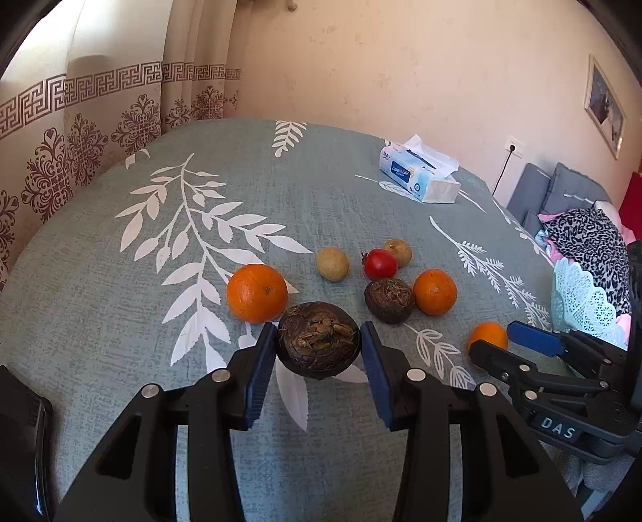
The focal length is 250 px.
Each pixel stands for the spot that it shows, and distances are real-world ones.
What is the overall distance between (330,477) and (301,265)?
0.523ft

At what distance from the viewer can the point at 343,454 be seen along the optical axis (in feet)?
0.341

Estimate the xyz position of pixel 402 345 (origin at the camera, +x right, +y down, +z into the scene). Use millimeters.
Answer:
(61, 58, 166)

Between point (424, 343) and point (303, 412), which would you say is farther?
point (424, 343)

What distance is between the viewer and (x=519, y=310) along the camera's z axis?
8.50 inches

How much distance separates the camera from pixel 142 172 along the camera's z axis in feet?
0.860

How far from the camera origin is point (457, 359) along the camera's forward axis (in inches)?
6.40

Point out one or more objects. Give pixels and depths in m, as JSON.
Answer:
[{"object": "red fruit", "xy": [379, 264], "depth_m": 0.198}, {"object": "dark wrinkled fruit", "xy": [319, 338], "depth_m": 0.106}, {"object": "teal leaf-print tablecloth", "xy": [120, 321], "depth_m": 0.129}]

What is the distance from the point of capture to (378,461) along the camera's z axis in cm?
10.2

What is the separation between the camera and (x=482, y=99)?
85.2 centimetres

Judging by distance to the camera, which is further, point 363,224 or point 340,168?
point 340,168

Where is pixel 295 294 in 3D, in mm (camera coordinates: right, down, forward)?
(-17, 22, 183)

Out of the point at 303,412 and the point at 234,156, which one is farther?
the point at 234,156

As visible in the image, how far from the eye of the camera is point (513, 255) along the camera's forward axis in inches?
12.00

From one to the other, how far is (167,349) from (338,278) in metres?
0.136

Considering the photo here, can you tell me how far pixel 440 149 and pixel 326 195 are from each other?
1.115 metres

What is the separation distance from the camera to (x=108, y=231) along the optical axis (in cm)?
17.5

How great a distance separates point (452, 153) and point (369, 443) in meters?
1.368
